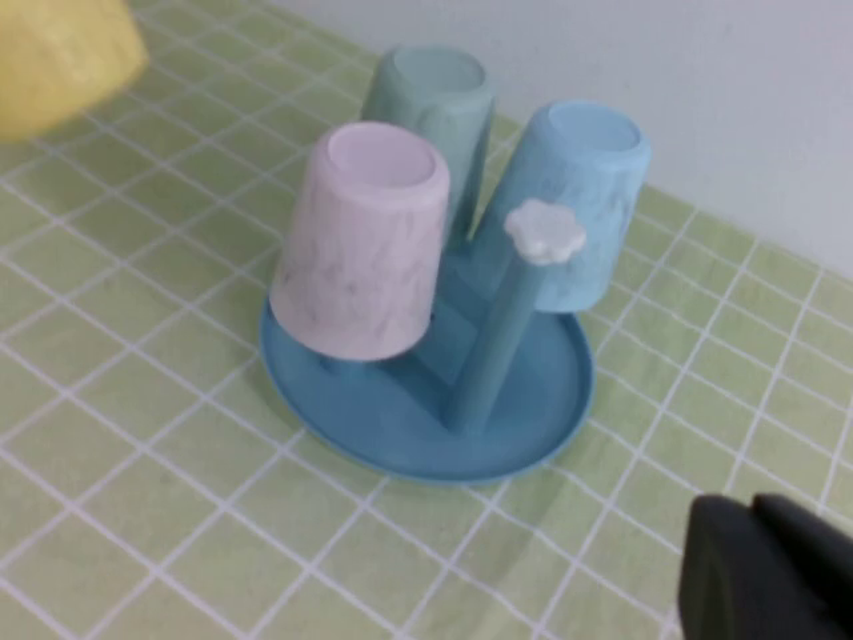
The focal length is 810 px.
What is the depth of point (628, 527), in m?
0.404
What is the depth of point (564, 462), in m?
0.421
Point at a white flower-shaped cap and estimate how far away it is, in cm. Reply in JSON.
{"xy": [544, 232], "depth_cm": 31.6}
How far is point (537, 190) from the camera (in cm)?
36.8
